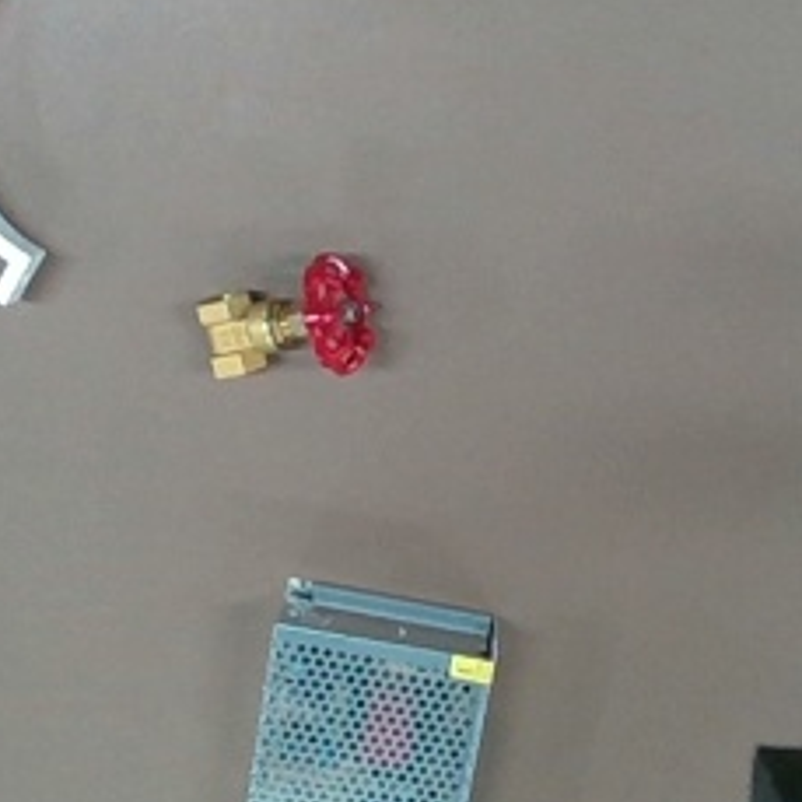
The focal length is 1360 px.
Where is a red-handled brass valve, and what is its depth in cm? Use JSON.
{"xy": [250, 327], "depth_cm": 58.7}
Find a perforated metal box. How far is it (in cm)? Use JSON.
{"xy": [379, 681], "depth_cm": 60.4}
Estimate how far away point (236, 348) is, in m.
0.590
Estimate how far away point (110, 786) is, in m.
0.656
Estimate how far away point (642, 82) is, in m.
0.585
